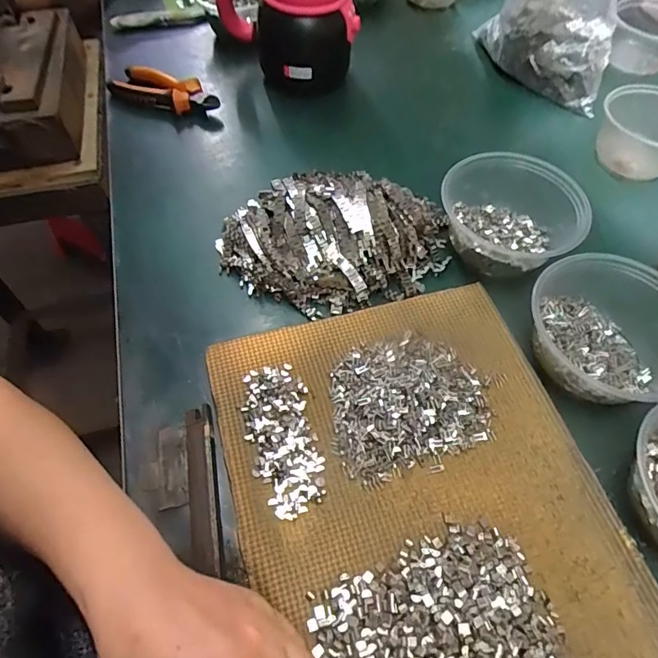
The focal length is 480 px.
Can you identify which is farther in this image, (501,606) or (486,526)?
(486,526)

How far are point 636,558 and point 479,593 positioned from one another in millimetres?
122

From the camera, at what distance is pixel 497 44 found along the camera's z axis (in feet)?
2.084

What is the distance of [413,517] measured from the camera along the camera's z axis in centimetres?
34.2

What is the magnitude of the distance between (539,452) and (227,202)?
1.254 ft

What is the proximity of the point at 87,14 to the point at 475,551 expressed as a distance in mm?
947

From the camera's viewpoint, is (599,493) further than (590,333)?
No

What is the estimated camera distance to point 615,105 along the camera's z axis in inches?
22.84

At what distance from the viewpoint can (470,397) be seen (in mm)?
386

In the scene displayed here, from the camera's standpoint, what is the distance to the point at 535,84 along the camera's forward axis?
633 mm

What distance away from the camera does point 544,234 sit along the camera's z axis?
48.4 cm

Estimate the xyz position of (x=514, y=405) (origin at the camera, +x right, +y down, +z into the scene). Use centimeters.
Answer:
(15.3, 6.3, 39.3)

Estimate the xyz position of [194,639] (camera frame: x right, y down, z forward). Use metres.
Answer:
(-0.064, 0.147, 0.227)

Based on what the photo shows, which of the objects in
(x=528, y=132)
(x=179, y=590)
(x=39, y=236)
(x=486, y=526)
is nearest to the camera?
(x=179, y=590)

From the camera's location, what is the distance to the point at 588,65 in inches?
23.30

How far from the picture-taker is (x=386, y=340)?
41.9cm

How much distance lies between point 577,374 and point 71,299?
3.887 feet

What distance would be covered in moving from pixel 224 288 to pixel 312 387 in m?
0.140

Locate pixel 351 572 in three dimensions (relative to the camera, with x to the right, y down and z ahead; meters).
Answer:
(0.015, 0.162, 0.319)

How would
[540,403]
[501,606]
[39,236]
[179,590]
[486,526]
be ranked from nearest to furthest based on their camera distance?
[179,590]
[501,606]
[486,526]
[540,403]
[39,236]

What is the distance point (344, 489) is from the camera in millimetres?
350

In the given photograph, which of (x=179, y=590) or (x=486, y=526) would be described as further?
(x=486, y=526)

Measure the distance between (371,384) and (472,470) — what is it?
10.0 centimetres
